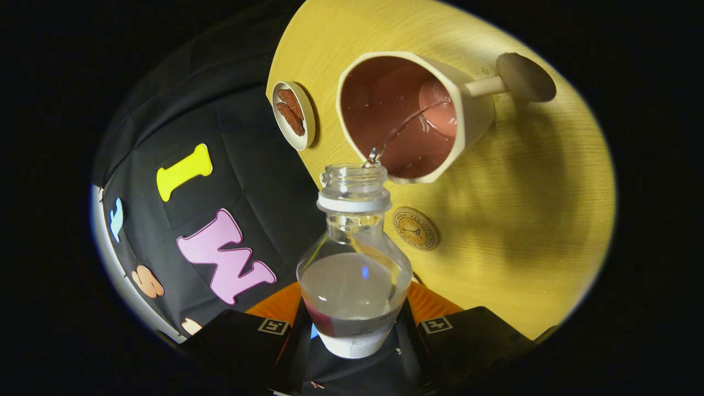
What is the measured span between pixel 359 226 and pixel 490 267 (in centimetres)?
27.8

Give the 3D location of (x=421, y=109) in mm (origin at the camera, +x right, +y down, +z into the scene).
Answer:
(65, -111, 151)

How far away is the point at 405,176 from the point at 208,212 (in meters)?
0.701

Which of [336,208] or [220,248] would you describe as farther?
[220,248]

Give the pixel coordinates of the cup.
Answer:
[407, 115]

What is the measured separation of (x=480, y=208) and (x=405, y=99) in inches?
6.70

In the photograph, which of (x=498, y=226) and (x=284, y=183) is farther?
(x=284, y=183)

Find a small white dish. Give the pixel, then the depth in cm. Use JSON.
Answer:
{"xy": [294, 115], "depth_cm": 36.5}

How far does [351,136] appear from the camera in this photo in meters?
0.123

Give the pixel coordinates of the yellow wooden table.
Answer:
(522, 220)

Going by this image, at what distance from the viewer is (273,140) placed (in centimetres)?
62.6

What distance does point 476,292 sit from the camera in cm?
27.3

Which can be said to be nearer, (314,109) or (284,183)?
(314,109)

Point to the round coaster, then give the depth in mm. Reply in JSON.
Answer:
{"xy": [416, 228], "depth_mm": 312}

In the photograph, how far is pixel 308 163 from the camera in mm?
563

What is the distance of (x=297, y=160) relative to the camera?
0.655 m

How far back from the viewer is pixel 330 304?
0.073 metres

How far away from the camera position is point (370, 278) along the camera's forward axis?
76mm

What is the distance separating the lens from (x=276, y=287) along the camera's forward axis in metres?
0.565

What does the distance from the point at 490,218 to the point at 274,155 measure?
69.9 centimetres

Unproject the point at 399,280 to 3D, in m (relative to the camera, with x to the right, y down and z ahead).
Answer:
(0.021, 0.043, 0.081)

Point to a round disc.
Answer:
(525, 77)

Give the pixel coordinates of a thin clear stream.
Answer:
(374, 155)
